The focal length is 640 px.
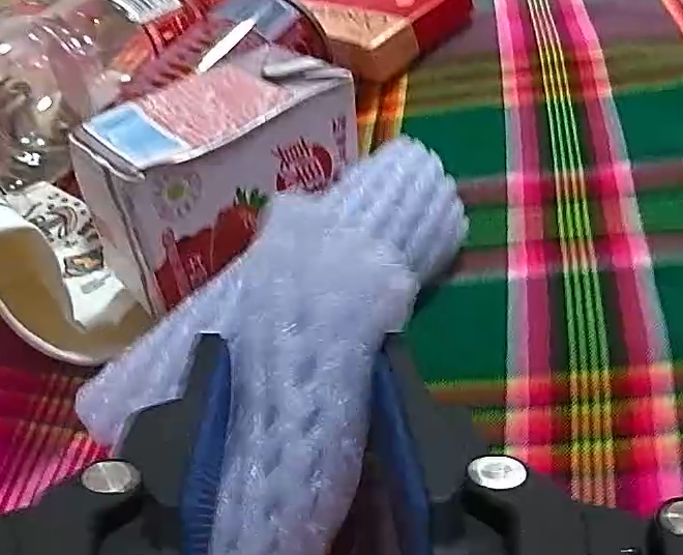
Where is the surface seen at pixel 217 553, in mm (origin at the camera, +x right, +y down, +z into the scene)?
(-20, 48, 102)

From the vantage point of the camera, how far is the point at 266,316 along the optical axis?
0.122 metres

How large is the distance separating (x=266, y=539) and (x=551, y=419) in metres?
0.069

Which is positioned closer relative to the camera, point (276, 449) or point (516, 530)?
point (516, 530)

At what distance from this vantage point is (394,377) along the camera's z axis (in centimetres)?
10.6

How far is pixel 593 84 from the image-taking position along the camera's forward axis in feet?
0.669

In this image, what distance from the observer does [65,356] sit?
0.517 ft

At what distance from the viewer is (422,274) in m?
0.162

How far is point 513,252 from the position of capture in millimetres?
170

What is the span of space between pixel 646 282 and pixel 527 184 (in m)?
0.050

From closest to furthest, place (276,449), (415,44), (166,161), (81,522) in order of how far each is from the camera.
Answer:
(81,522)
(276,449)
(166,161)
(415,44)

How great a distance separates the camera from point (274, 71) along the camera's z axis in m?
0.164

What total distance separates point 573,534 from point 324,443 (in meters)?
0.052

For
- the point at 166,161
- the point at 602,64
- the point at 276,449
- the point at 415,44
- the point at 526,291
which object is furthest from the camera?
the point at 415,44

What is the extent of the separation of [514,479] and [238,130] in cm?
10.3

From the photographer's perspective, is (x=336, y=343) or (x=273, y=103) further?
(x=273, y=103)

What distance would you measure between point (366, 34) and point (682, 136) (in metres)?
0.120

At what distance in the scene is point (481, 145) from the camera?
0.201 m

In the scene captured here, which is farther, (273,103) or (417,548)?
(273,103)

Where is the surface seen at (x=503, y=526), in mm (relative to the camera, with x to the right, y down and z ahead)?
(21, 32, 75)

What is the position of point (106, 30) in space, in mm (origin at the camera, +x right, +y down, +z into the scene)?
(-88, -91, 214)

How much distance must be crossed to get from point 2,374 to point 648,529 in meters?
0.189

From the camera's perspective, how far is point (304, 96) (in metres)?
0.158
